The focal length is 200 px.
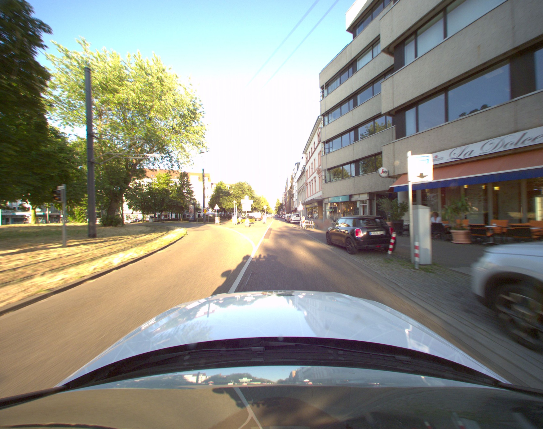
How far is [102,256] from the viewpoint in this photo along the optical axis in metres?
8.23

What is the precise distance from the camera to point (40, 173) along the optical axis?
12170mm

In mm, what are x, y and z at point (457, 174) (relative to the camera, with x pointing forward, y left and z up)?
(8705, -7818, 1631)

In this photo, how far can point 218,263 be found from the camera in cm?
663

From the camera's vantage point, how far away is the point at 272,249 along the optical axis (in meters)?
9.15

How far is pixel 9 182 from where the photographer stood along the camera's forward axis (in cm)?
1101

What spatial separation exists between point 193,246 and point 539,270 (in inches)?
442

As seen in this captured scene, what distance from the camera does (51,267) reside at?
662 centimetres

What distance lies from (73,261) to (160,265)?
3.78m

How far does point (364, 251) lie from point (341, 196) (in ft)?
60.0

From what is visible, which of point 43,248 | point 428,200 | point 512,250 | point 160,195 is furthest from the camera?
point 160,195

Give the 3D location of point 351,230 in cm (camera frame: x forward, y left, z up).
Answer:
(766, -285, -64)

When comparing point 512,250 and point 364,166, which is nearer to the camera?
point 512,250

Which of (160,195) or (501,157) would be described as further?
(160,195)

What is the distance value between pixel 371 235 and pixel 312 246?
11.5ft

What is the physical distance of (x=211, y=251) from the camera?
895 cm

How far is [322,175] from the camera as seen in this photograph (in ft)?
100

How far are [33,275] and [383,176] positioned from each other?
15002 millimetres

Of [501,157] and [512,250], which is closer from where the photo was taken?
[512,250]

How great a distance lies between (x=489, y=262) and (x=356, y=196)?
21.9 metres

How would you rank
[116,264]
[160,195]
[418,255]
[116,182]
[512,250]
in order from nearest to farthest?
[512,250] < [418,255] < [116,264] < [116,182] < [160,195]

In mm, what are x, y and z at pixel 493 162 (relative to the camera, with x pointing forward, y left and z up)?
(8155, -8765, 2014)

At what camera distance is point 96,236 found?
14.3 m
